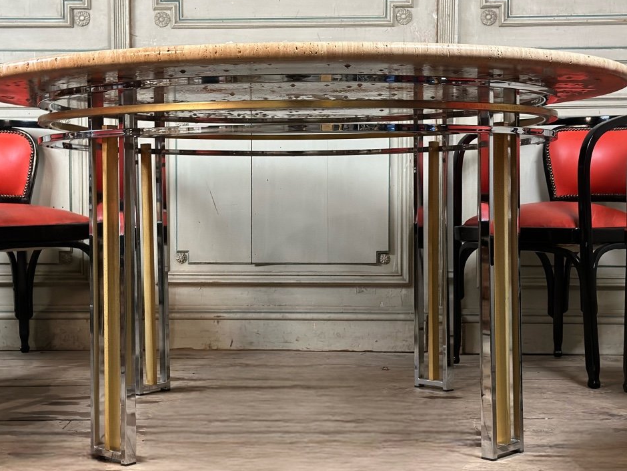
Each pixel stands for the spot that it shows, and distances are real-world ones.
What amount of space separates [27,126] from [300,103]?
1.36 m

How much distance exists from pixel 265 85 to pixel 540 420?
3.03 feet

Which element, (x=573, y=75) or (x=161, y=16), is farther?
(x=161, y=16)

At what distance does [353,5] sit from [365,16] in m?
0.05

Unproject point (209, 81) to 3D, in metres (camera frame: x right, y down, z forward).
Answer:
(-0.15, -0.22, 1.14)

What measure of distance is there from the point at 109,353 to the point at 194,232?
4.18ft

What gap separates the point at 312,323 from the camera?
260 centimetres

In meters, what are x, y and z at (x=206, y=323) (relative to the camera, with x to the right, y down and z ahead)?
(-0.35, 0.29, 2.60)

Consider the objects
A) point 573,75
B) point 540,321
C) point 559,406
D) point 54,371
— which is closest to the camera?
point 573,75

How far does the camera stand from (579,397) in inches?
75.2

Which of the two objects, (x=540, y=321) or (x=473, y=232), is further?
(x=540, y=321)

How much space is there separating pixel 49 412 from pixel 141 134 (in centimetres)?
75

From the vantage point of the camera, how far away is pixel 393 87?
4.23 feet

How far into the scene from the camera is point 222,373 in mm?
2179

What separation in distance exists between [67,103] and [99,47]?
107cm

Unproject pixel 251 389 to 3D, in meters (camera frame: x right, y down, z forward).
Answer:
(-0.15, 0.38, 1.98)

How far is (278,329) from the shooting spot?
260 centimetres

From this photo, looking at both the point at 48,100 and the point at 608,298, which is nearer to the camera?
the point at 48,100

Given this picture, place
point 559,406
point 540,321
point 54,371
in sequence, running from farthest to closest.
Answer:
point 540,321, point 54,371, point 559,406

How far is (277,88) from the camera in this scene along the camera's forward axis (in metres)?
1.32

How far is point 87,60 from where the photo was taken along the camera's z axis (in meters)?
1.07

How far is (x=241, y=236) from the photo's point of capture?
2610 millimetres

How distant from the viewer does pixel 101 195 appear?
133 centimetres
